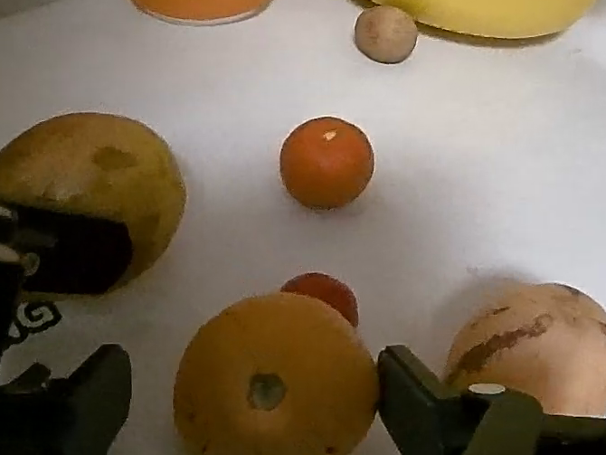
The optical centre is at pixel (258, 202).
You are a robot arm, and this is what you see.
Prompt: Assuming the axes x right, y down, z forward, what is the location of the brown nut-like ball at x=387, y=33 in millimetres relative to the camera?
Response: (62, -75, 299)

